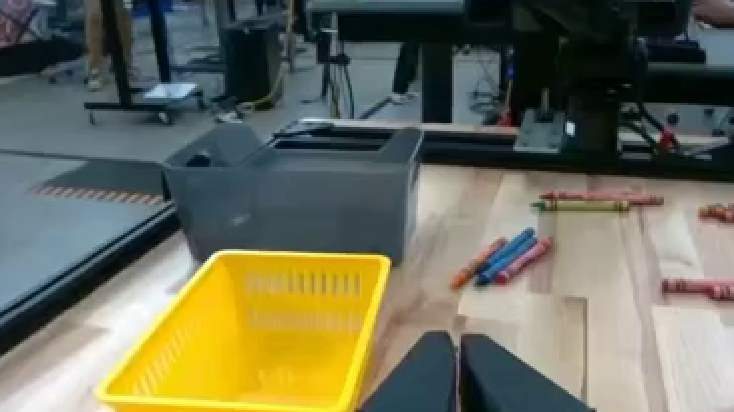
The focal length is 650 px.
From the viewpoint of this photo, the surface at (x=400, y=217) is 0.488 meters away.
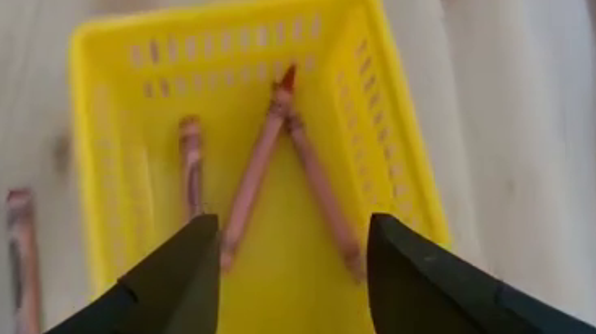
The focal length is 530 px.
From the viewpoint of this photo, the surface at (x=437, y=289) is 0.077 meters away.
